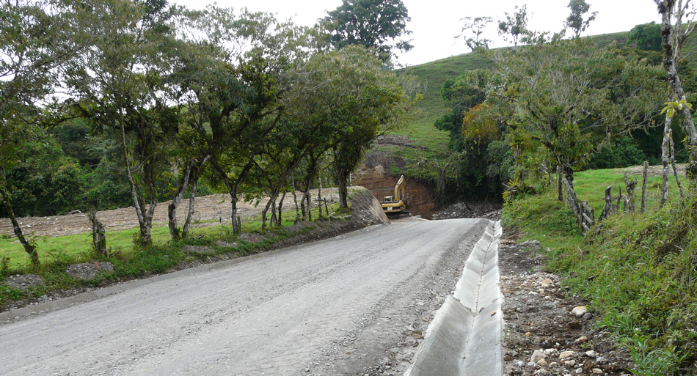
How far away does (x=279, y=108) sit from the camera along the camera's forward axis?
16312mm

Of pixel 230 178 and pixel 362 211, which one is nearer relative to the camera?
pixel 230 178

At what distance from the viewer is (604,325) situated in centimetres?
489

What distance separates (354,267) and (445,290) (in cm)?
312

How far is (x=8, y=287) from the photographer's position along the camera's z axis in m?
8.59

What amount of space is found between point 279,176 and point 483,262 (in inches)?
413

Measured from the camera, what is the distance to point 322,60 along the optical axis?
16625mm

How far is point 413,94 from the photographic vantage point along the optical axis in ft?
228

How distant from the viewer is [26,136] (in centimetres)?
1011

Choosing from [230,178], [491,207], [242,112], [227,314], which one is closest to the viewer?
[227,314]

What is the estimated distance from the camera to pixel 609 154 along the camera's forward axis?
37.5m

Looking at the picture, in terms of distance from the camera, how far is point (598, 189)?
73.2 ft

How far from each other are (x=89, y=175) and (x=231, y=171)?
67.6ft

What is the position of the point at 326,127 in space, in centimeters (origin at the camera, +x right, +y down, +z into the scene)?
(-93, -261, 1927)

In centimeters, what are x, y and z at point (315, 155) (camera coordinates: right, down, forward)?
(-165, -167, 2267)

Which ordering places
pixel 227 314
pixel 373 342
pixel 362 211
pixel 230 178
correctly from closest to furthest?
pixel 373 342 < pixel 227 314 < pixel 230 178 < pixel 362 211

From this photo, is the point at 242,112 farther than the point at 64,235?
No

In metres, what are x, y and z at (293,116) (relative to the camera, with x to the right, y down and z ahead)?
(-2.14, -2.75, 17.38)

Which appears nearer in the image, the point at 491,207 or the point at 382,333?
the point at 382,333

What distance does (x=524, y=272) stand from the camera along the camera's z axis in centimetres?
961

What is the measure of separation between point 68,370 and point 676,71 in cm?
1107

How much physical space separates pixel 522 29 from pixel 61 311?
57.5ft

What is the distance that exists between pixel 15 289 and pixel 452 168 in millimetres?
41205
